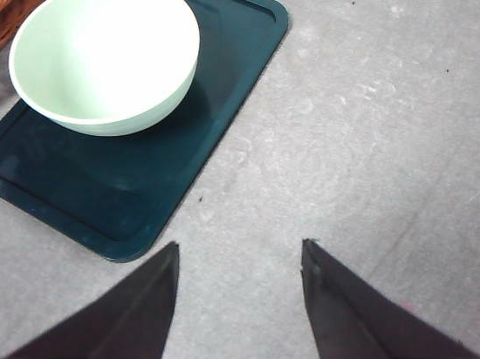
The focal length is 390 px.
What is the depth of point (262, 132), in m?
0.32
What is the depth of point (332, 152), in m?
0.31
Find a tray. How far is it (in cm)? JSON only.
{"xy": [107, 191], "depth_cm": 29.7}
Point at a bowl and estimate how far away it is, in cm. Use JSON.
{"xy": [102, 60], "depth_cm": 33.2}
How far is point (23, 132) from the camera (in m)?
0.32
